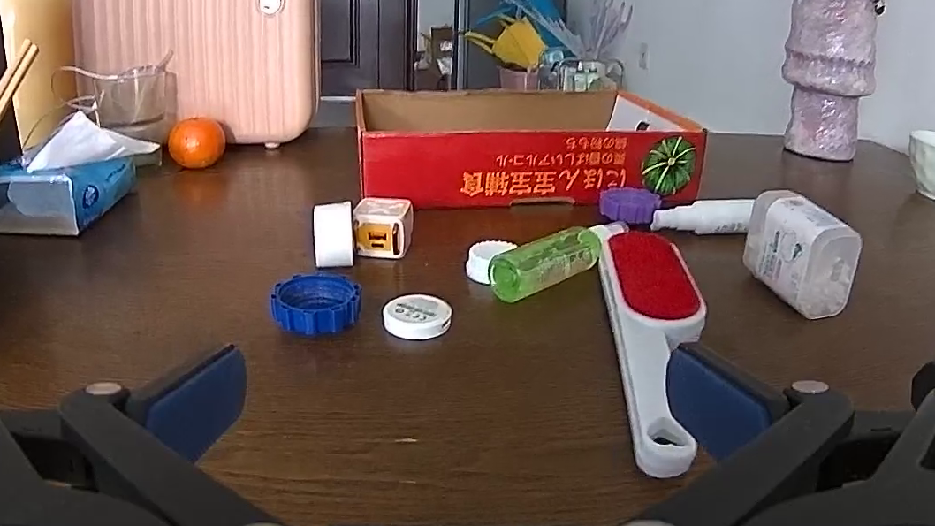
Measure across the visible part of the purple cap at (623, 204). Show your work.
Real span ≈ 5.0 cm
Edges: (598, 202), (656, 208)
Span in the image = √((656 - 598)² + (208 - 202)²) = 58 px
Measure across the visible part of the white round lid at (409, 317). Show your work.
Real span ≈ 4.0 cm
Edges: (382, 317), (451, 317)
Span in the image = 451 - 382 = 69 px
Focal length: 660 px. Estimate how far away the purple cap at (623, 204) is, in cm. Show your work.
Distance = focal length × real span / span in the image = 660 × 5.0 / 58 = 56.9 cm
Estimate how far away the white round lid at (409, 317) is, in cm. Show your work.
Distance = focal length × real span / span in the image = 660 × 4.0 / 69 = 38.3 cm
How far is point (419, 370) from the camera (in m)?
0.344
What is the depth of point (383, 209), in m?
0.487
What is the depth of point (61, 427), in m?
0.080
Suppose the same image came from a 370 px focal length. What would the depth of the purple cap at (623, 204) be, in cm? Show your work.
Distance = focal length × real span / span in the image = 370 × 5.0 / 58 = 31.9 cm
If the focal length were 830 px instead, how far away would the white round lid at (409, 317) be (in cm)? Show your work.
Distance = focal length × real span / span in the image = 830 × 4.0 / 69 = 48.1 cm
